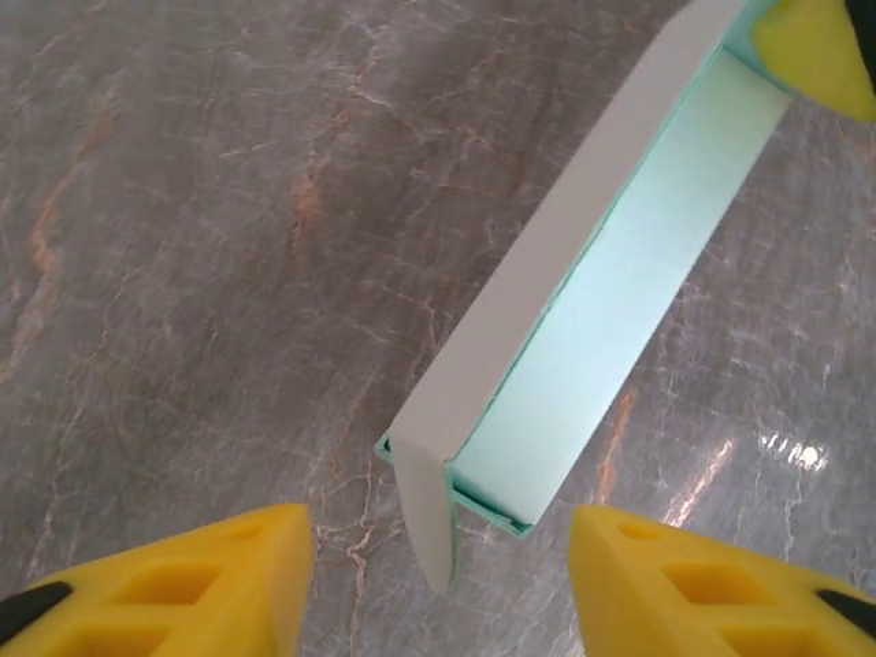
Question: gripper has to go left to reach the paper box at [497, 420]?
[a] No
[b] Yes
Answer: a

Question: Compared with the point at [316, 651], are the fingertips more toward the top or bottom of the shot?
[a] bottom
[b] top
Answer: b

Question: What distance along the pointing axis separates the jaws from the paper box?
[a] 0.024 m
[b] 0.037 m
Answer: b

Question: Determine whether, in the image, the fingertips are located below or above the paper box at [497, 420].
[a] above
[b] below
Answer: b

